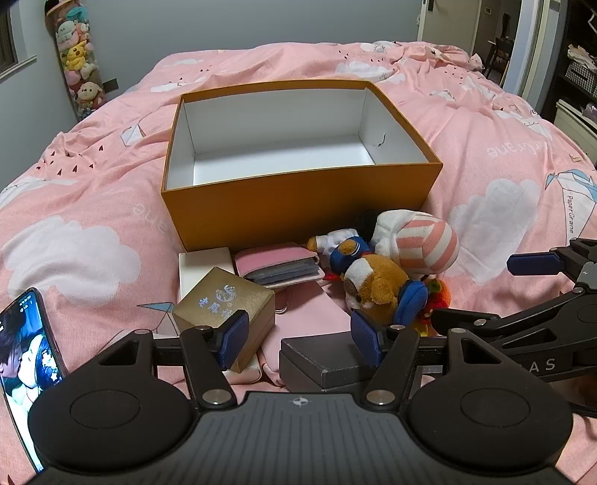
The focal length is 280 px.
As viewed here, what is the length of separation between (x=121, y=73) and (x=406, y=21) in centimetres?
182.1

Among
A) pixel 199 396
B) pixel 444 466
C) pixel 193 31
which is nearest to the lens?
pixel 444 466

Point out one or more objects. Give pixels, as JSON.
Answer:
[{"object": "pink card wallet", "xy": [278, 265]}, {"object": "white box", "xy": [203, 261]}, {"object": "pink duvet", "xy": [504, 168]}, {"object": "doorway", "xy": [496, 41]}, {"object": "gold box", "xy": [224, 302]}, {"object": "striped plush", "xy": [425, 239]}]

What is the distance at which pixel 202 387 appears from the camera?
0.064 metres

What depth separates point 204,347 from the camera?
8.5 centimetres

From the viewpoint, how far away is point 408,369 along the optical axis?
72 mm

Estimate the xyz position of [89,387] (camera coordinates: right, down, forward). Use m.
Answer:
(-0.056, 0.036, 0.050)

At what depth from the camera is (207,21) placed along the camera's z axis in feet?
3.918

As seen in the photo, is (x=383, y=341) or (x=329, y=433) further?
(x=383, y=341)

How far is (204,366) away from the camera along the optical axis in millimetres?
74

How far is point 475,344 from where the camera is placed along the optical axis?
0.258 ft

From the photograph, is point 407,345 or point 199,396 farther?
point 407,345

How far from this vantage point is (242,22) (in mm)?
1247

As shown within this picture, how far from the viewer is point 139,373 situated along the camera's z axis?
62mm

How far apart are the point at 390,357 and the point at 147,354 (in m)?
0.077

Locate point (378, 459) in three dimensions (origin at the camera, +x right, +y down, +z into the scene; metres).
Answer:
(0.015, 0.040, 0.041)

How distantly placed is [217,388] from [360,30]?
196.2 centimetres
